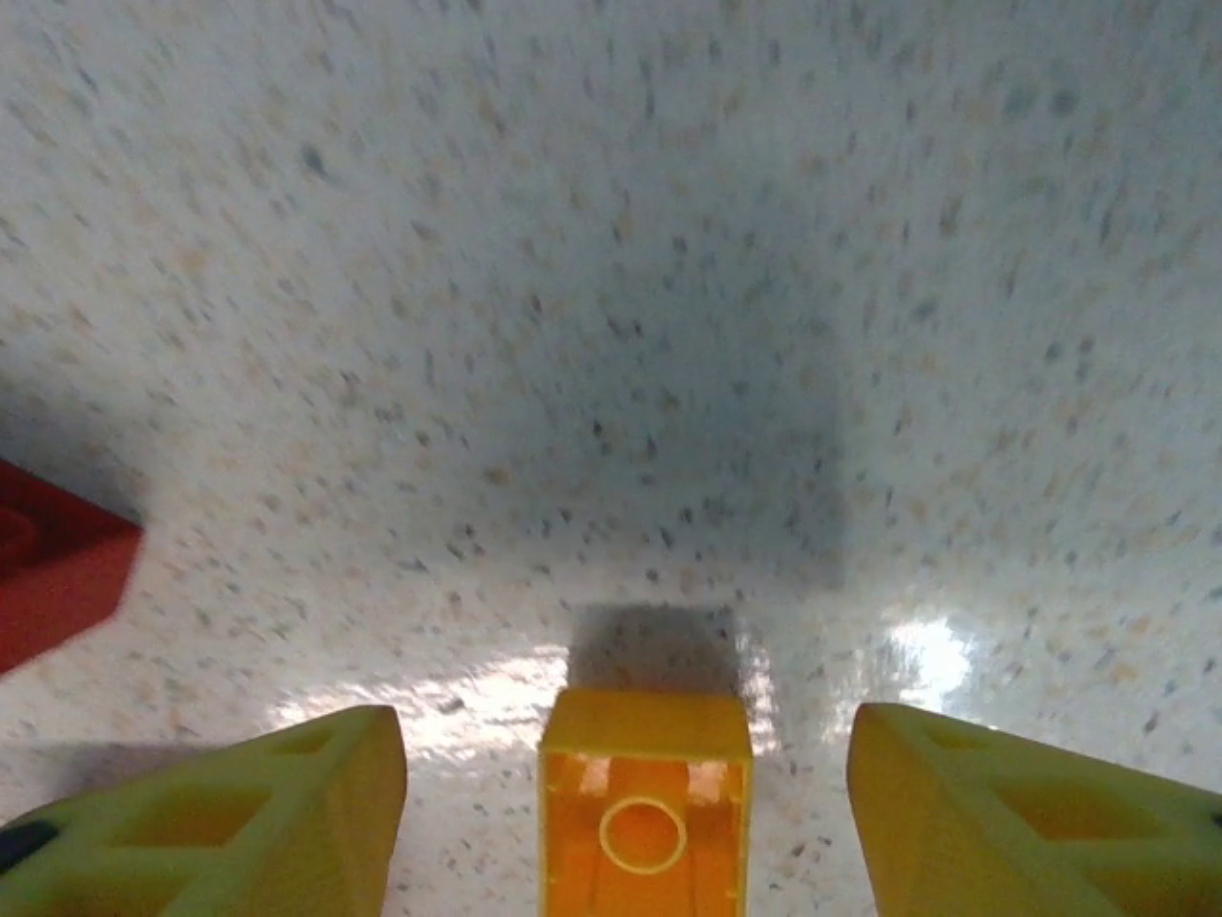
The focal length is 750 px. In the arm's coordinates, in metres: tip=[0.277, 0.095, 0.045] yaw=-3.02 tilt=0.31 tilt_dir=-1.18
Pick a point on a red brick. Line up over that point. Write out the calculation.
Red brick: at (56, 564)
Spot straight below the gripper: (641, 633)
Offset right in the image: about -0.091 m
Offset up in the image: about 0.016 m
Image right, in the arm's axes = (cos(yaw), sin(yaw)) = (cos(-3.02), sin(-3.02)) = (-0.993, -0.121)
Image up, in the arm's axes = (-sin(yaw), cos(yaw)) = (0.121, -0.993)
Move = offset right * image right + offset up * image up = -0.091 * (-0.993, -0.121) + 0.016 * (0.121, -0.993) = (0.092, -0.005) m
Target = tip + move = (0.277, 0.095) + (0.092, -0.005) = (0.369, 0.090) m
Distance to move = sqrt(0.092^2 + (-0.005)^2) = 0.092 m
Lined up before moving (within 0.02 m)? 0.092 >= 0.02, so no
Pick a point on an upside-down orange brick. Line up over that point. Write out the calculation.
Upside-down orange brick: at (644, 805)
Spot straight below the gripper: (641, 633)
Offset right in the image: about 0.001 m
Offset up in the image: about -0.022 m
Image right, in the arm's axes = (cos(yaw), sin(yaw)) = (cos(-3.02), sin(-3.02)) = (-0.993, -0.121)
Image up, in the arm's axes = (-sin(yaw), cos(yaw)) = (0.121, -0.993)
Move = offset right * image right + offset up * image up = 0.001 * (-0.993, -0.121) + (-0.022) * (0.121, -0.993) = (-0.004, 0.022) m
Target = tip + move = (0.277, 0.095) + (-0.004, 0.022) = (0.273, 0.117) m
Distance to move = sqrt((-0.004)^2 + 0.022^2) = 0.022 m
Lined up before moving (within 0.02 m)? 0.022 >= 0.02, so no
